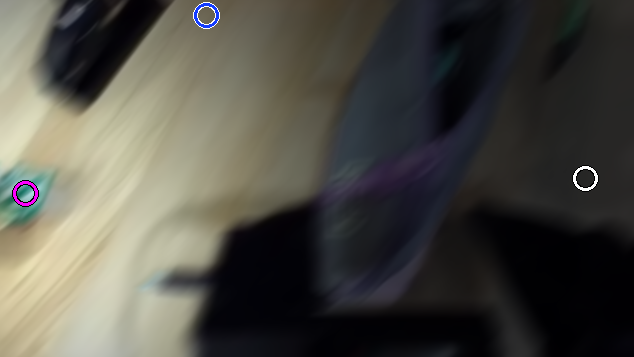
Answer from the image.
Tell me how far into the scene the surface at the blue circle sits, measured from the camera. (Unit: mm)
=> Looks like 303 millimeters.
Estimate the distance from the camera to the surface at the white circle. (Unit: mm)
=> It's roughly 286 millimeters from the lens.
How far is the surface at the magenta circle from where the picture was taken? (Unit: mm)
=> Maybe 239 millimeters.
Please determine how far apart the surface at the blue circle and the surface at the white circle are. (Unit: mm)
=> ~336 millimeters
